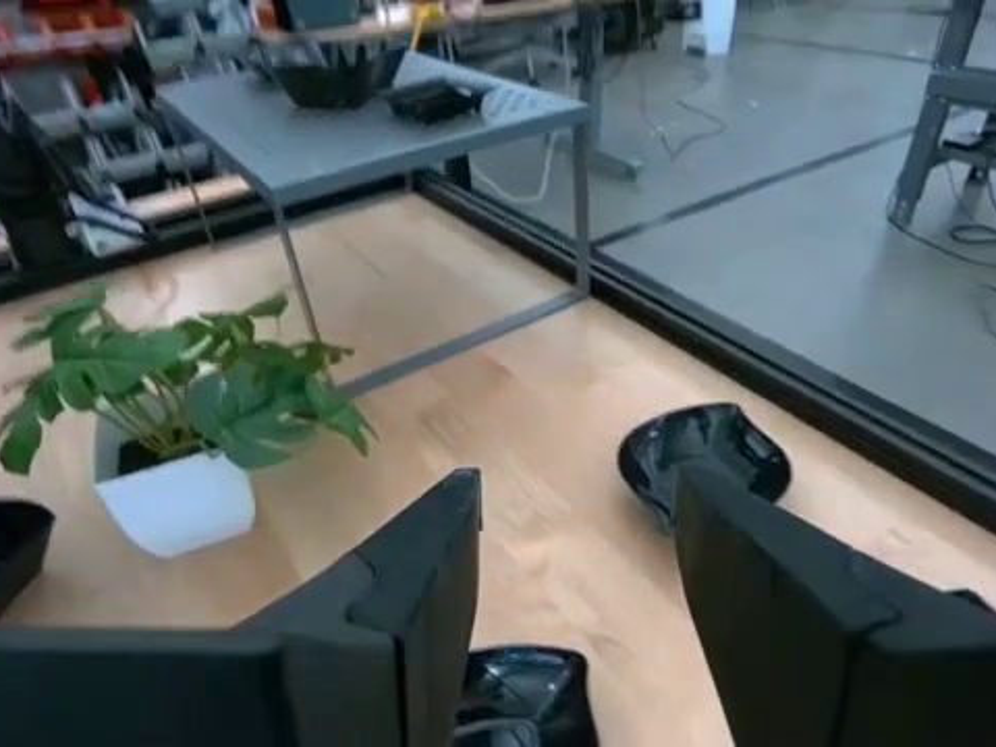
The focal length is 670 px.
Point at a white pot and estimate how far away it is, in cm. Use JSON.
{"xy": [179, 505], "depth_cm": 34.8}
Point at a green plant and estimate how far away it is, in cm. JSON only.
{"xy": [202, 386], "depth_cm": 30.7}
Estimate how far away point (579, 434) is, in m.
0.421
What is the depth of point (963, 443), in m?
1.569
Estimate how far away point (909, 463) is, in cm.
37.1
